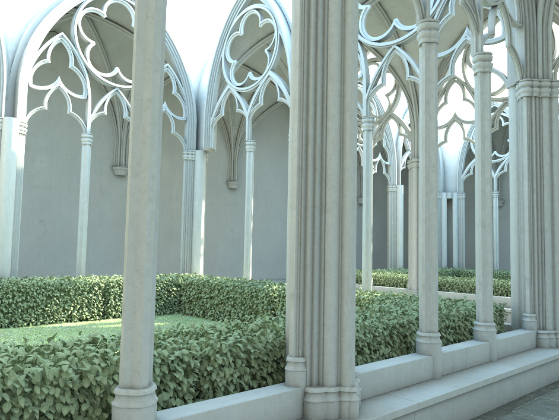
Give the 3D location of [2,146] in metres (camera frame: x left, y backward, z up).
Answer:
(5.43, -10.24, 1.24)

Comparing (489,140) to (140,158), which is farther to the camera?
(489,140)

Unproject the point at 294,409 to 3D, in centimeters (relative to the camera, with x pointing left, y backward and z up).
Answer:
(-11, -390, -147)

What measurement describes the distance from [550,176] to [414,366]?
3.93 metres

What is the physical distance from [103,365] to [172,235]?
1488cm

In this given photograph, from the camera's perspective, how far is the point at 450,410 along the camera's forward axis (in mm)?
4899

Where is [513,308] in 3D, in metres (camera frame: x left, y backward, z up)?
(-3.35, -7.61, -1.41)

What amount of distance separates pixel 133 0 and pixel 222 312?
772cm

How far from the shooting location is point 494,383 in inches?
219

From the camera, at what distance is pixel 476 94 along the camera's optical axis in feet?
21.4

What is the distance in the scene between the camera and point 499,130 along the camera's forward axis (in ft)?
80.0

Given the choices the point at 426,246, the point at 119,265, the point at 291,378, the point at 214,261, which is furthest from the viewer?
the point at 214,261

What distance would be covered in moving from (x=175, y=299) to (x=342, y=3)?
351 inches

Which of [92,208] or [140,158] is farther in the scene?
[92,208]

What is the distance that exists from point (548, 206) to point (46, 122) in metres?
13.3

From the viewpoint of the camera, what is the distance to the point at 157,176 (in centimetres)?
323

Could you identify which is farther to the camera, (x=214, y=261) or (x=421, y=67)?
(x=214, y=261)

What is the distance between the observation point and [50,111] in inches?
600

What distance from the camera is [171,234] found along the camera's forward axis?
18.0m

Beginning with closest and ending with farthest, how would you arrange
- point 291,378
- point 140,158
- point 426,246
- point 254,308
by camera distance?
point 140,158, point 291,378, point 426,246, point 254,308

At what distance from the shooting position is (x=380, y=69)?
955cm

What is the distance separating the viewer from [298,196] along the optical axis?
411 cm

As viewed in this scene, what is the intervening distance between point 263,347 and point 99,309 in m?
7.27
